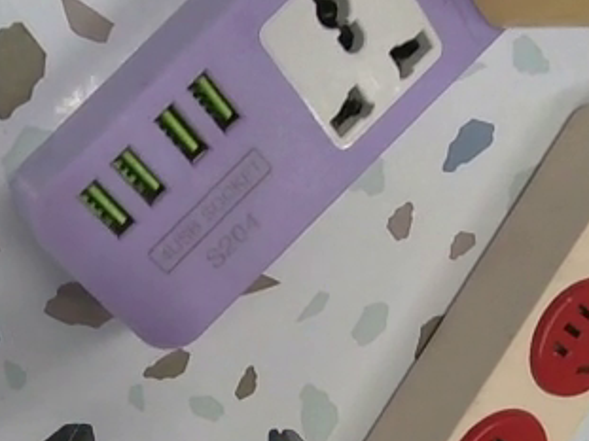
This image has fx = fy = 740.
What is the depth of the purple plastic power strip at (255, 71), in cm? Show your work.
Actual size ≈ 5.4 cm
Endpoints: (188, 4), (359, 175)
Size in the image = √((359 - 188)² + (175 - 4)²) = 242 px
Distance = focal length × actual size / size in the image = 740 × 5.4 / 242 = 16.5 cm
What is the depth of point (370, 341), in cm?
22.5
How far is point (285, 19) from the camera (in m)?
0.151
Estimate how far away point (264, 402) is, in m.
0.218
